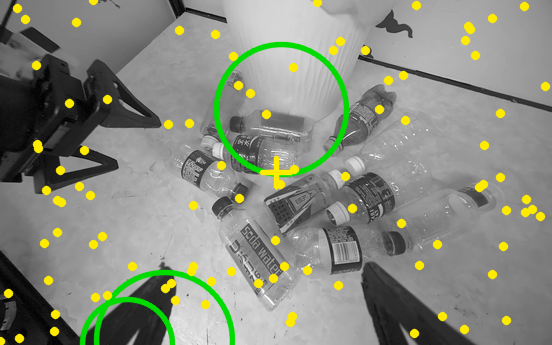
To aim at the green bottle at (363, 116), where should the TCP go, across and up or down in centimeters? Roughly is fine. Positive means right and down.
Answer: 17, 0
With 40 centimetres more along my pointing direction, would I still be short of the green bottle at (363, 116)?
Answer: no
